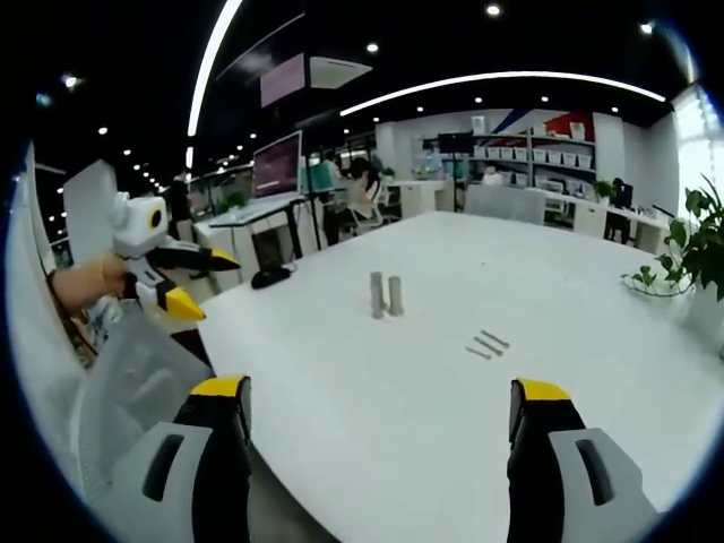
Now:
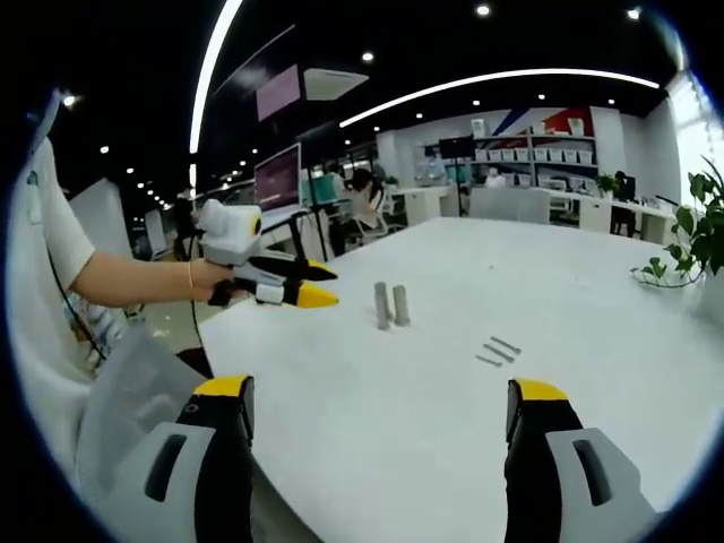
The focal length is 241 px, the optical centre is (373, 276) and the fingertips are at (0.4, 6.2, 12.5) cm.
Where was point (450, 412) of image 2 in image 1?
[441, 400]
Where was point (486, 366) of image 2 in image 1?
[476, 359]
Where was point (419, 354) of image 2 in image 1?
[411, 343]
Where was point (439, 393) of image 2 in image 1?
[431, 381]
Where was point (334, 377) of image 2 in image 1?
[328, 362]
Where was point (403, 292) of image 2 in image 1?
[398, 283]
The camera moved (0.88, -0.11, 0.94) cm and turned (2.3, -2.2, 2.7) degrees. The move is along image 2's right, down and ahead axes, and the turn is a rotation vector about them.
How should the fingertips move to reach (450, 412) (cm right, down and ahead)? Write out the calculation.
Same point in image 1: (441, 400)
Lens distortion: too large to triangulate
Depth by eye ≈ 21.6 cm
Right of the camera ≈ 8.2 cm
Down from the camera ≈ 14.3 cm
Offset = (right, down, depth) − fingertips = (8.2, 14.3, 21.6) − (0.4, 6.2, 12.5) = (7.8, 8.1, 9.1) cm
Between the fingers? no
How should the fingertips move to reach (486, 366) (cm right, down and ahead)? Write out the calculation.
Same point in image 1: (476, 359)
Lens distortion: too large to triangulate
Depth by eye ≈ 26.5 cm
Right of the camera ≈ 14.4 cm
Down from the camera ≈ 11.4 cm
Offset = (right, down, depth) − fingertips = (14.4, 11.4, 26.5) − (0.4, 6.2, 12.5) = (14.0, 5.2, 14.0) cm
Between the fingers? no
